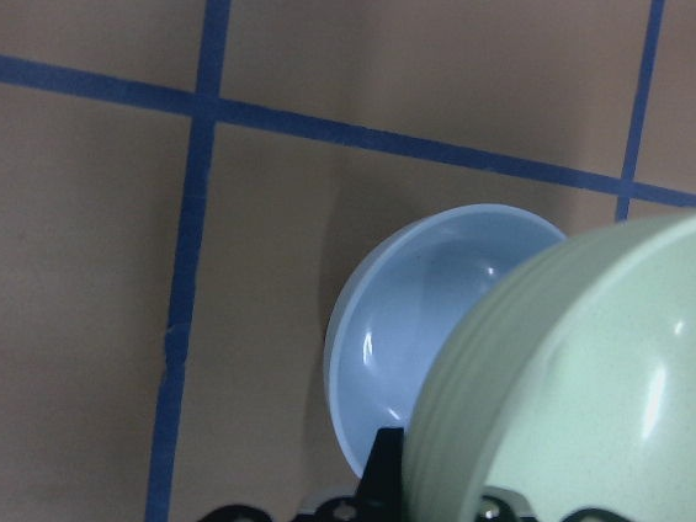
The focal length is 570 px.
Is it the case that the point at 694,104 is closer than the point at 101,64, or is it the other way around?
the point at 101,64

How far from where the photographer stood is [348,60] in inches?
10.21

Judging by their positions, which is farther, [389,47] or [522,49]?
[522,49]

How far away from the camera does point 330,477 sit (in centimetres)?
28.3

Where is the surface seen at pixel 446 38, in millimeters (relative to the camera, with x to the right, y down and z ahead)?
(48, -108, 276)

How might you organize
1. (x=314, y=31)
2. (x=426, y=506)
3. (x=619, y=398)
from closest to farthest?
(x=426, y=506) < (x=619, y=398) < (x=314, y=31)

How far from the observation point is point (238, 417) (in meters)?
0.26

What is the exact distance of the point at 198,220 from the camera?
0.803ft

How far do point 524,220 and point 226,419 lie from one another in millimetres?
158

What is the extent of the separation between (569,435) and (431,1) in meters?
0.20

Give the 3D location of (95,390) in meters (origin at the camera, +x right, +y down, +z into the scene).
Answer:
(-0.104, 0.054, 0.239)

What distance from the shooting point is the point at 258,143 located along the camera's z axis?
0.818 feet

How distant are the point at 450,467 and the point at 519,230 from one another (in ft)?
0.52

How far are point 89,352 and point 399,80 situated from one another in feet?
0.60

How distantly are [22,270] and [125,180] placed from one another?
51 mm

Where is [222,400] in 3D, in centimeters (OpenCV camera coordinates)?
(-5.6, 6.3, 25.8)

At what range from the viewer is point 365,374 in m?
0.27

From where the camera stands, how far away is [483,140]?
0.953 ft

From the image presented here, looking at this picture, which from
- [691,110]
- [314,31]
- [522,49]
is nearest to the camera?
[314,31]

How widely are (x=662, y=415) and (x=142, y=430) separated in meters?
0.20

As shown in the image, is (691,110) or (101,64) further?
(691,110)

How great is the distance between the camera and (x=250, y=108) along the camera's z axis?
24.7 centimetres

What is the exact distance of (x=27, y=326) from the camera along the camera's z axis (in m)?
0.23
